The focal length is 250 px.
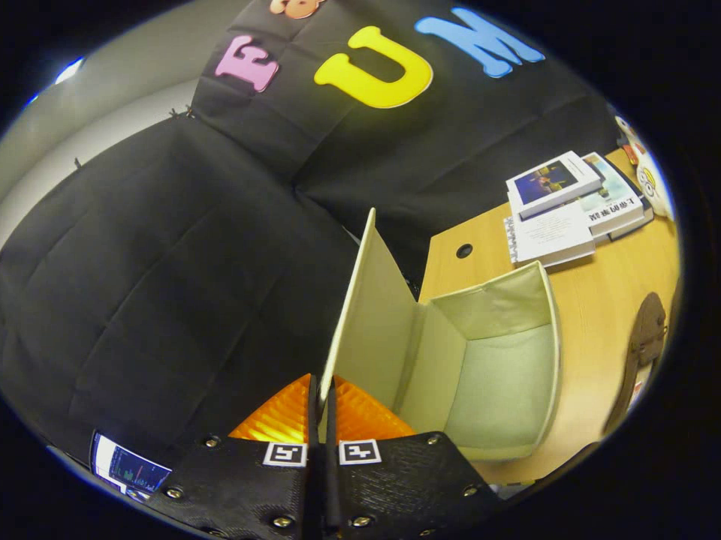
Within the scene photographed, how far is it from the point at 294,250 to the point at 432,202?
53.6cm

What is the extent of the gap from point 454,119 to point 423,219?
1.459 feet

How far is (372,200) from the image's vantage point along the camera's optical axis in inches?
35.81

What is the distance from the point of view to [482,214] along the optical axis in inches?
27.87

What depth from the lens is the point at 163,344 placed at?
489 millimetres

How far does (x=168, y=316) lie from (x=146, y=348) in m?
0.130

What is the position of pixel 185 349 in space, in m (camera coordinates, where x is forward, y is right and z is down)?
(0.530, -0.485, 0.256)

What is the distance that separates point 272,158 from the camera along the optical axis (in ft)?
2.845

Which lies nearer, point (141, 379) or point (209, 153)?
point (141, 379)

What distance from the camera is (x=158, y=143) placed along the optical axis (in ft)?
2.013

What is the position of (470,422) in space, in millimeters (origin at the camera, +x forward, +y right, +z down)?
(322, 210, 301)

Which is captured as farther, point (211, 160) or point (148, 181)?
point (211, 160)

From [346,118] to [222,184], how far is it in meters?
0.515

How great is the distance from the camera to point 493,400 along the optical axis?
1.074 ft

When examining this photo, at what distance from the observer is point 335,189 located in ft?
3.006

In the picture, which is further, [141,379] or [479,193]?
[479,193]

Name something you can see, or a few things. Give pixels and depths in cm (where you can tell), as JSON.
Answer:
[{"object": "fabric storage box", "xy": [495, 375], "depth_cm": 36.2}, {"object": "box lid", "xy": [369, 316]}, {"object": "brown shoe", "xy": [642, 353]}, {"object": "wooden table", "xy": [593, 316]}]

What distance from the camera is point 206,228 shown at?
67.9cm
